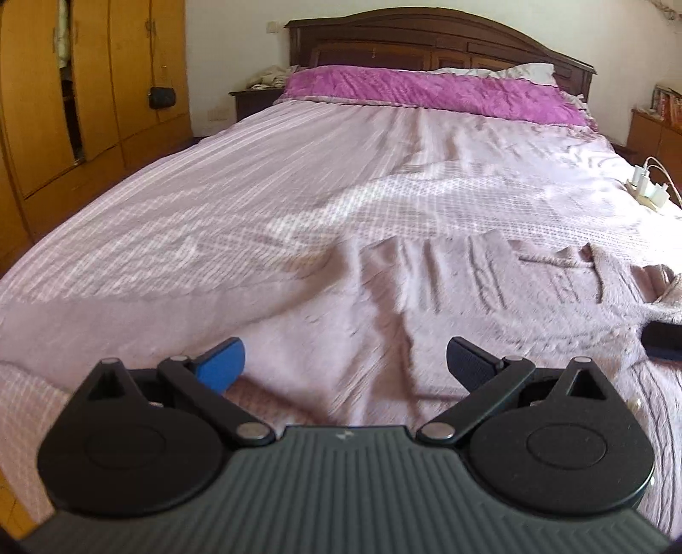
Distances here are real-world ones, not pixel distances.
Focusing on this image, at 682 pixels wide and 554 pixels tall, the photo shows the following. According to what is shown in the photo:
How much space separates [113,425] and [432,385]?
0.185 m

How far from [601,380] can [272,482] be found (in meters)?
0.092

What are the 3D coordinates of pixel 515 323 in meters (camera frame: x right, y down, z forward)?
(0.144, 0.052, 0.238)

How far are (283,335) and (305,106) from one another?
1235 millimetres

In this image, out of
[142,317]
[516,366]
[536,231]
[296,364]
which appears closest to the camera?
[516,366]

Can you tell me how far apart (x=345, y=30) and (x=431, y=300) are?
2.060 meters

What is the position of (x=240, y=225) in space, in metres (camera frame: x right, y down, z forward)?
(-0.125, -0.043, 0.363)

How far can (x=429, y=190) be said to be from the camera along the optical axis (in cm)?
45.8

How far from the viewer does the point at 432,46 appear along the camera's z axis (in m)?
1.605

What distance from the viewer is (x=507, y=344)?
22.0cm

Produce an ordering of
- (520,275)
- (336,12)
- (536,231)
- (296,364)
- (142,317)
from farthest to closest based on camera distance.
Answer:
1. (336,12)
2. (536,231)
3. (520,275)
4. (142,317)
5. (296,364)

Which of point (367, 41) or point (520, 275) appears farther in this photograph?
point (367, 41)

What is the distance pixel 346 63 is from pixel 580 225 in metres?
1.844

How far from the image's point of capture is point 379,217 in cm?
39.0

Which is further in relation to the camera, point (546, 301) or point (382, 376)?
point (546, 301)

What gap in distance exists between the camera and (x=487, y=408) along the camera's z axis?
2.61 inches

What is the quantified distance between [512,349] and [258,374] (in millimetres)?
185

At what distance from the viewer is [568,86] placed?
4.916 feet

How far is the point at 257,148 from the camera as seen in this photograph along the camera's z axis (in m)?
0.672

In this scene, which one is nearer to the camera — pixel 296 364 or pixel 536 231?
pixel 296 364

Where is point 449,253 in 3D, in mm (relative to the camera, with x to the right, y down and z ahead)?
(108, -9, 316)

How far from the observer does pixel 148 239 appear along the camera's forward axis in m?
0.336

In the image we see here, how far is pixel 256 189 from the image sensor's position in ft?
1.530
